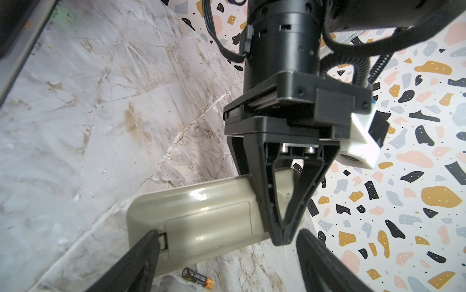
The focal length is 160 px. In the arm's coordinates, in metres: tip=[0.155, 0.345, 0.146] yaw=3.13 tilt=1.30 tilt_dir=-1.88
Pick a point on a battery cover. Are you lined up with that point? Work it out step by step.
Battery cover: at (209, 225)
Where the gripper would land if lowered vertically: (207, 243)
Error right in the image ~ -0.003 m
Error up in the image ~ 0.009 m
Image right, in the arm's axes = (cos(yaw), sin(yaw)) = (cos(3.13), sin(3.13)) = (-1.000, 0.012)
Image up, in the arm's axes = (-sin(yaw), cos(yaw)) = (-0.012, -1.000)
Move = error right * image right + error up * image up = -0.003 * (-1.000, 0.012) + 0.009 * (-0.012, -1.000) = (0.003, -0.009) m
Goal = tip + move = (0.155, 0.345) + (0.003, -0.009) = (0.158, 0.336) m
Distance to move = sqrt(0.003**2 + (-0.009)**2) = 0.009 m
Lined up (within 0.02 m)? 0.009 < 0.02, so yes
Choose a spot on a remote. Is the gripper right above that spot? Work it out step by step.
Remote: at (192, 195)
Where the gripper would land if lowered vertically: (207, 243)
Error right in the image ~ -0.018 m
Error up in the image ~ 0.024 m
Image right, in the arm's axes = (cos(yaw), sin(yaw)) = (cos(3.13), sin(3.13)) = (-1.000, 0.012)
Image up, in the arm's axes = (-sin(yaw), cos(yaw)) = (-0.012, -1.000)
Move = error right * image right + error up * image up = -0.018 * (-1.000, 0.012) + 0.024 * (-0.012, -1.000) = (0.018, -0.024) m
Goal = tip + move = (0.155, 0.345) + (0.018, -0.024) = (0.173, 0.321) m
Distance to move = sqrt(0.018**2 + (-0.024)**2) = 0.030 m
Lined up (within 0.02 m)? 0.030 >= 0.02, so no
